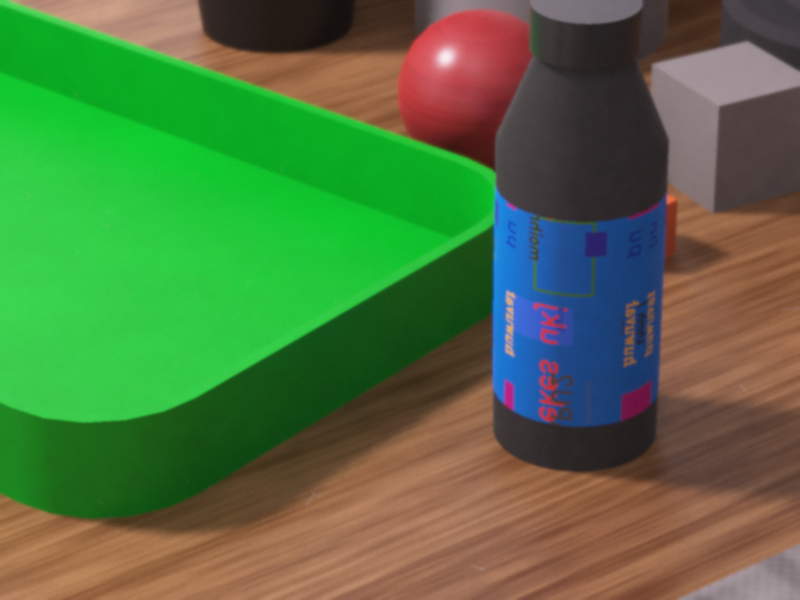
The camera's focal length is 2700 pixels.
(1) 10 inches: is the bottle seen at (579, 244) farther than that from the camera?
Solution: Yes.
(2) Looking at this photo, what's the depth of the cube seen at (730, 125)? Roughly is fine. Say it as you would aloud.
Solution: Thirty-five inches.
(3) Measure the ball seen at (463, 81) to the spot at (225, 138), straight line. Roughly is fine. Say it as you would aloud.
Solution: Four inches.
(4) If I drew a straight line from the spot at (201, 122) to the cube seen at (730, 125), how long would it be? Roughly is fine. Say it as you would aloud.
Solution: Seven inches.
